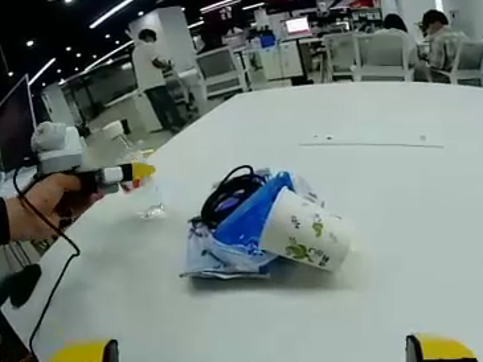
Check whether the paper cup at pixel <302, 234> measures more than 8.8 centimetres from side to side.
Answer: Nope
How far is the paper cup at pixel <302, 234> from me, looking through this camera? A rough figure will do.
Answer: The paper cup at pixel <302, 234> sits about 25 centimetres away.
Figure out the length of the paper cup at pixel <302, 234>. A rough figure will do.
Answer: 8 centimetres, roughly.
